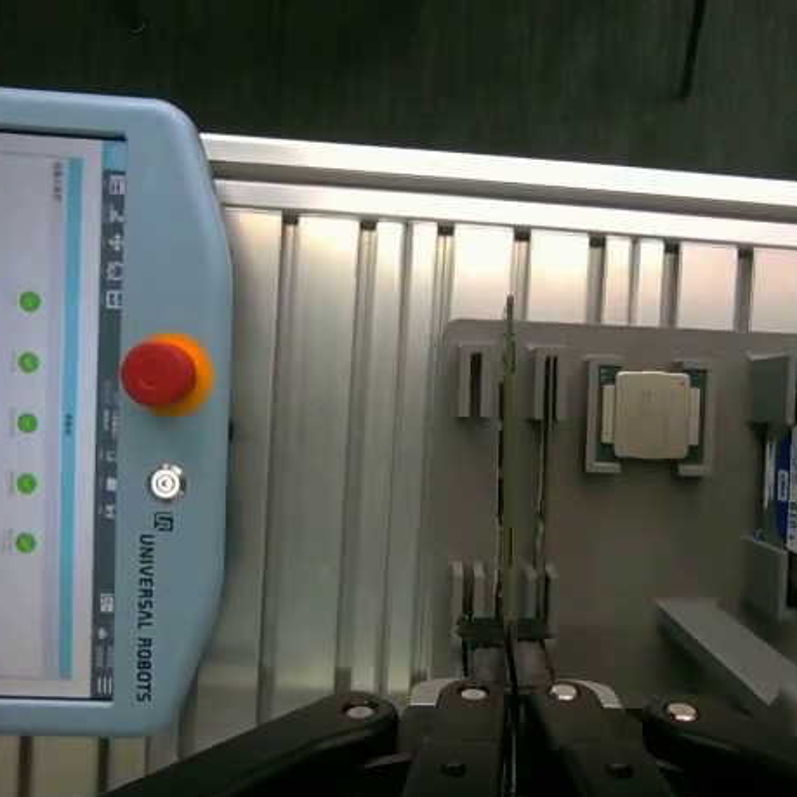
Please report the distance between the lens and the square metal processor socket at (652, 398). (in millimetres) 340mm
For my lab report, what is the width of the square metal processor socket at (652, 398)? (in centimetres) 3.8cm
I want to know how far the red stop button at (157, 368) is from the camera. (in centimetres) 29.1cm
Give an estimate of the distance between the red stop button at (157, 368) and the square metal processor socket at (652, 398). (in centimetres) 22.9cm
